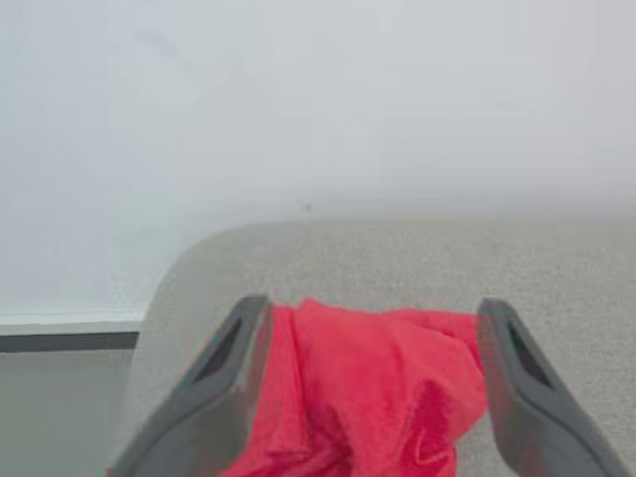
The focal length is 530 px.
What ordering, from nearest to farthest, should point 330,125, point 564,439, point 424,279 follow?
point 564,439, point 424,279, point 330,125

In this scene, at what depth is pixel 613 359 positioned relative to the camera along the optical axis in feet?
1.050

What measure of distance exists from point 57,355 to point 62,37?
0.462 m

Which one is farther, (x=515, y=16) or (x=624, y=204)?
(x=624, y=204)

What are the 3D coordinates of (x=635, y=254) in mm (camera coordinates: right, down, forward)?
(269, 12, 414)

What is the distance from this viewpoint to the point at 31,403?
70.3 centimetres

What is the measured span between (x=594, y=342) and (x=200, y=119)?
41.0cm

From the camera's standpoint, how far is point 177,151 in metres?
0.559

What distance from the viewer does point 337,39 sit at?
0.479 meters

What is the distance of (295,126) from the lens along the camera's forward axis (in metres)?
0.539

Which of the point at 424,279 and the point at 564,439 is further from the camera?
the point at 424,279

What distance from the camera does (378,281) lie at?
0.385m

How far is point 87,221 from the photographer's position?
0.620m

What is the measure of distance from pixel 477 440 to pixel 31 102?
49.5cm

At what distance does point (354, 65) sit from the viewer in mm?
496

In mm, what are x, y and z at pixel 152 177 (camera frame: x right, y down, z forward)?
(-176, -64, 578)

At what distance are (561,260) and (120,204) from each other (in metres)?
0.464
